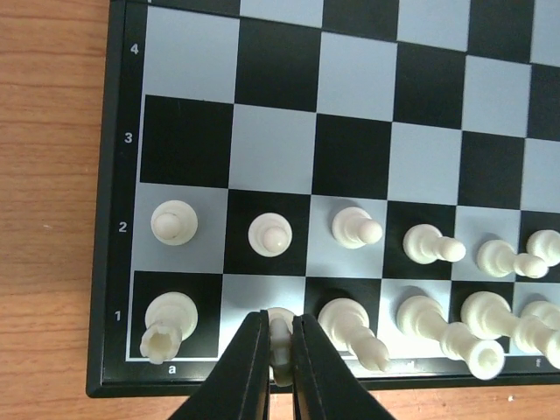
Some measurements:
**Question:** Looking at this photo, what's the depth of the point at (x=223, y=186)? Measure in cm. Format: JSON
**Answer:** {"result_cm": 12.6}

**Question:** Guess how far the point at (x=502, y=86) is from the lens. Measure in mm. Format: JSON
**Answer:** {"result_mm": 145}

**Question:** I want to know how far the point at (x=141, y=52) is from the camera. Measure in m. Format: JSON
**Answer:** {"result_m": 0.121}

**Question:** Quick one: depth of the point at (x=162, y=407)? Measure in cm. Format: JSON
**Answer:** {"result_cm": 14.0}

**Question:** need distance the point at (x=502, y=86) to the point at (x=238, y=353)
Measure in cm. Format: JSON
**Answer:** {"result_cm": 15.3}

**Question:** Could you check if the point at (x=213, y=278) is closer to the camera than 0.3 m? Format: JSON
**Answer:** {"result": true}

